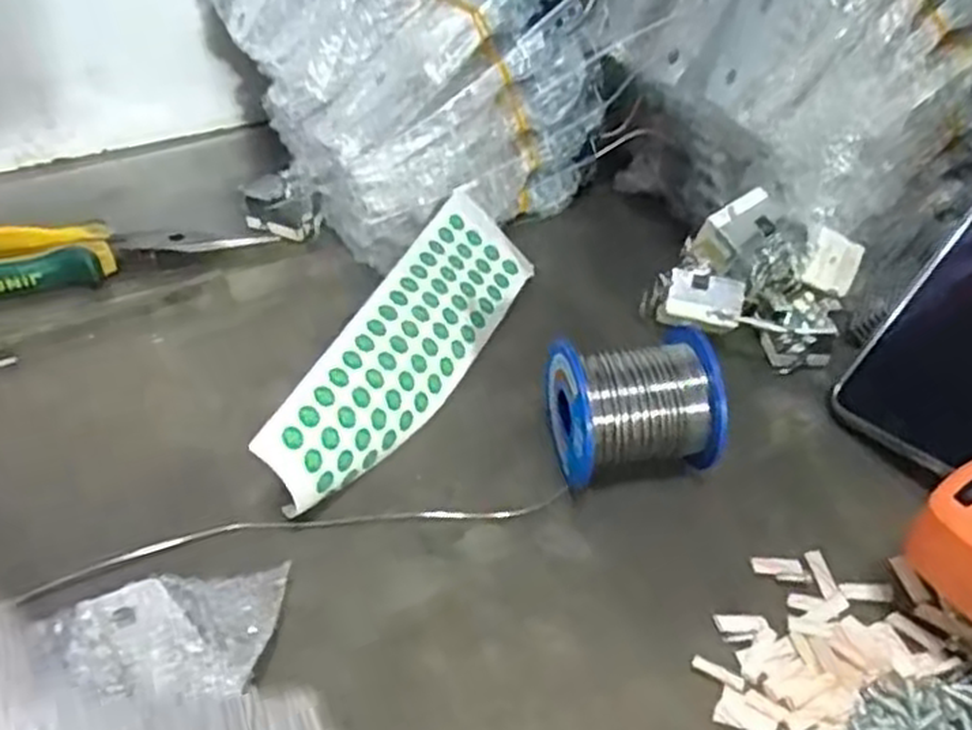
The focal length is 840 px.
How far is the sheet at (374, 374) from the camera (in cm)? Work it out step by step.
Opposite edges: (507, 236), (283, 512)
True size: about 17.4 cm
Size in the image = sqrt((507 - 283)^2 + (512 - 236)^2) = 355 px
Distance from the camera = focal length * true size / size in the image = 840 * 17.4 / 355 = 41.2 cm
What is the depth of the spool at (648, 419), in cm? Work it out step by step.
Opposite edges: (547, 408), (728, 410)
True size: about 7.9 cm
Size in the image = sqrt((728 - 547)^2 + (410 - 408)^2) = 181 px
Distance from the camera = focal length * true size / size in the image = 840 * 7.9 / 181 = 36.7 cm
